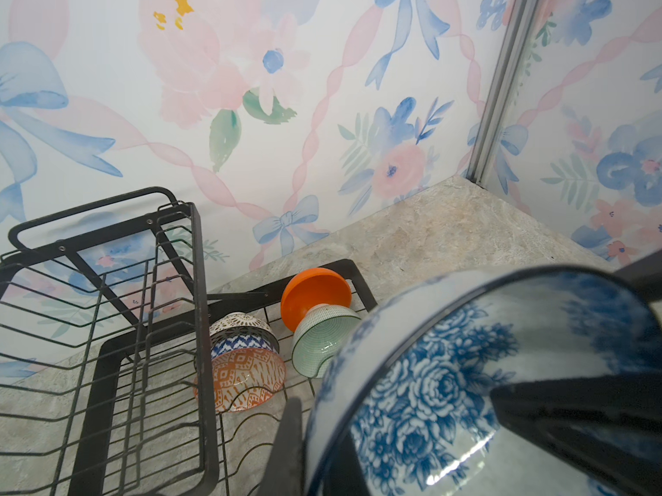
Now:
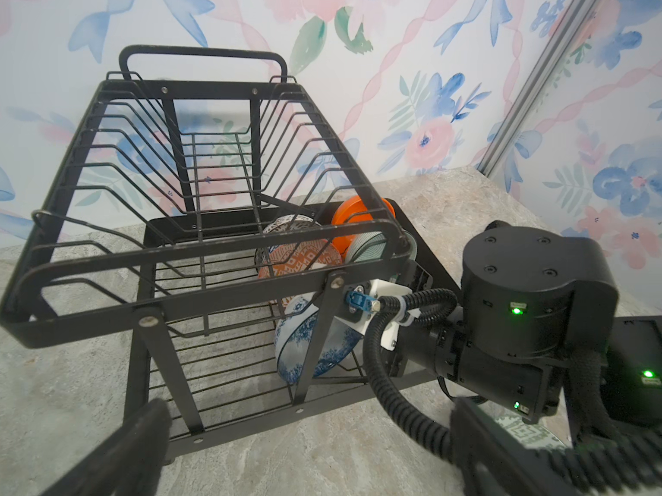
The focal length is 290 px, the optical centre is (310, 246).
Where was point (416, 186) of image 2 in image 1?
[394, 218]
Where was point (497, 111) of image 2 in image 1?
[469, 115]
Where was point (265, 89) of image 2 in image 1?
[164, 218]
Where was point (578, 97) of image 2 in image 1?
[555, 82]
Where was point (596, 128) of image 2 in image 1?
[584, 112]
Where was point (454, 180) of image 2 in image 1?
[437, 200]
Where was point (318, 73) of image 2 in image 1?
[245, 155]
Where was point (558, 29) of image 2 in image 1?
[512, 15]
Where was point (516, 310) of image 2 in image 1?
out of view
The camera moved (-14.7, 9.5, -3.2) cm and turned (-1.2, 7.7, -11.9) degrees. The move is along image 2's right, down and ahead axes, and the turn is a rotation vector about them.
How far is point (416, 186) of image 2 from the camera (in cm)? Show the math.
Match in image 1: (394, 218)
Lens distortion: small
Corrected for the turn = (394, 218) rotated by (1.2, -7.7, 11.9) degrees = (358, 226)
Disparity in x = 358 - 416 = -58 px
Pixels from centre = 358 - 310 = 48 px
Depth = (focal length * move right - pixels from centre * move ahead) / disparity = (290 * (-14.7) - 48 * (-3.2)) / (-58) = (-4263 - (-153.6)) / (-58) = -4109.4 / (-58) = 70.9 cm
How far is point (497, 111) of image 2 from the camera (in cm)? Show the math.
Match in image 1: (469, 115)
Lens distortion: small, but non-square pixels can throw off triangulation
Depth by eye ~ 70.9 cm
